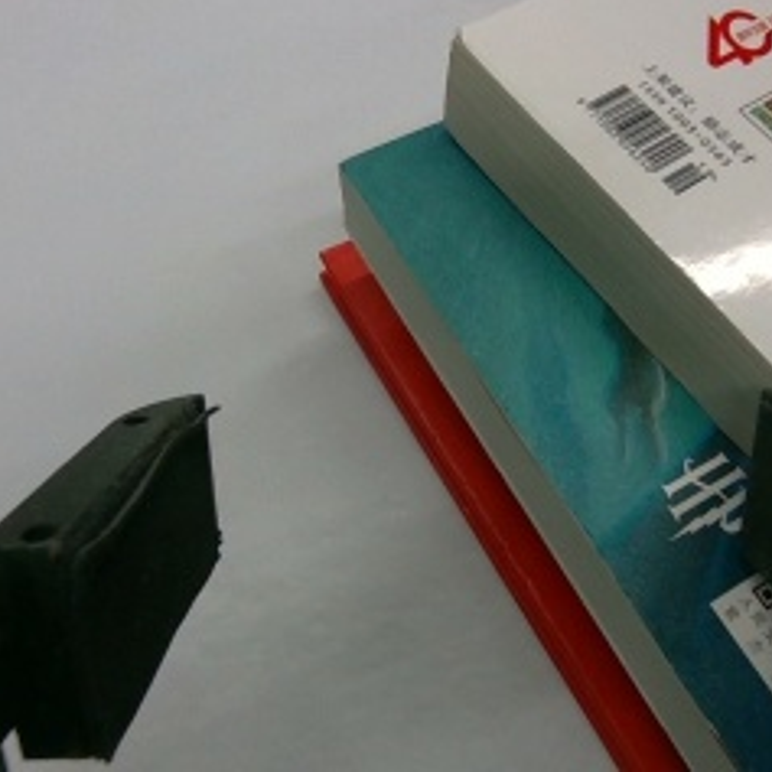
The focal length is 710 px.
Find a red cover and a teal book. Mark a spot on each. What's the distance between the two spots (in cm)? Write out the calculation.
Red cover: at (630, 731), depth ≈ 12.1 cm
Teal book: at (620, 464), depth ≈ 10.7 cm
Gap across the image ≈ 4.8 cm
Depth gap = 12.1 - 10.7 = 1.4 cm
Straight-line distance = √(gap across the image² + depth gap²) = √(4.8² + 1.4²) = 5.0 cm
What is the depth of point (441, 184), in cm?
13.2
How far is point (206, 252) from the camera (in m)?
0.182
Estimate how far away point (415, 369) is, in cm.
15.3
